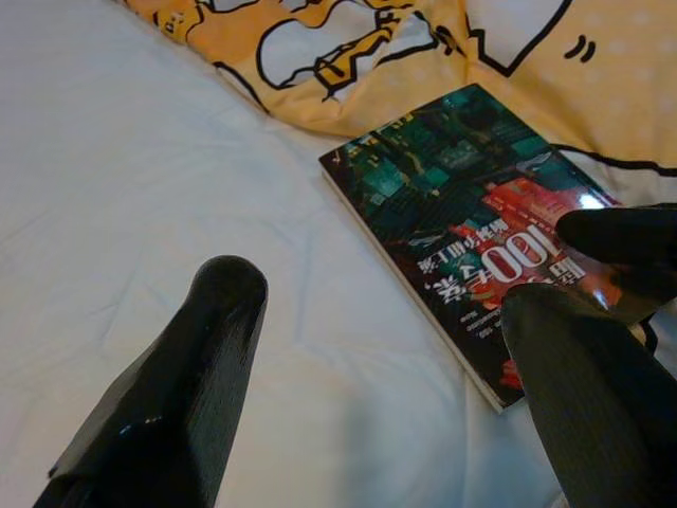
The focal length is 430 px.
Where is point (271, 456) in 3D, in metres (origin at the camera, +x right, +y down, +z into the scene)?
(-0.035, 0.101, 0.213)

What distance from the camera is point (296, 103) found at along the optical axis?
1.197 ft

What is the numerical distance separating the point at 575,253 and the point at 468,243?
6.0cm

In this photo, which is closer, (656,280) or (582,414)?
(582,414)

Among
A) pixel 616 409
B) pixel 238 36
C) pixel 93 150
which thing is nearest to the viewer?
pixel 616 409

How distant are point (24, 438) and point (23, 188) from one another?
226 millimetres

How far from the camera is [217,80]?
0.43 m

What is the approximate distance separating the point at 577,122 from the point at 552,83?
32 millimetres

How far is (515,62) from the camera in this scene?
1.022 feet

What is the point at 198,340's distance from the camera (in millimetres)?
70

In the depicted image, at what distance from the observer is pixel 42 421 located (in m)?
0.23

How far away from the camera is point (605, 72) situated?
0.28 metres

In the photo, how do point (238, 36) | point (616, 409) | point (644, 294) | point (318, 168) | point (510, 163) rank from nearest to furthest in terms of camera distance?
point (616, 409) → point (644, 294) → point (510, 163) → point (318, 168) → point (238, 36)

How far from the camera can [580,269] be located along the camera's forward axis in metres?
0.24

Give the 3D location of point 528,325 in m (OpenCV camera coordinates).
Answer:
(0.040, 0.015, 0.091)

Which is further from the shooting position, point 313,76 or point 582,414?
point 313,76

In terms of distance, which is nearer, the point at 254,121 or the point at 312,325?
the point at 312,325

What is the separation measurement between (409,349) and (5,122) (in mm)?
464

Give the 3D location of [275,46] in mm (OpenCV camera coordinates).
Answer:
(-65, -205, 418)

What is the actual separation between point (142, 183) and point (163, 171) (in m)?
0.02

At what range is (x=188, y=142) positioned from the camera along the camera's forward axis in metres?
0.37

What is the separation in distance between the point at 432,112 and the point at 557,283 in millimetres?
155

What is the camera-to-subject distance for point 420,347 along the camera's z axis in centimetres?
24.1
